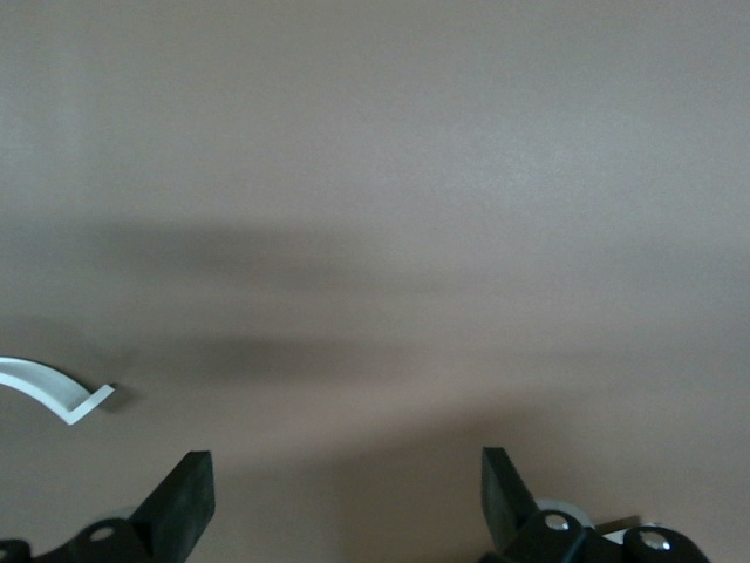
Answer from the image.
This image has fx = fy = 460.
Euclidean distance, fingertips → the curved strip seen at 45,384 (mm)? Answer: 269 mm
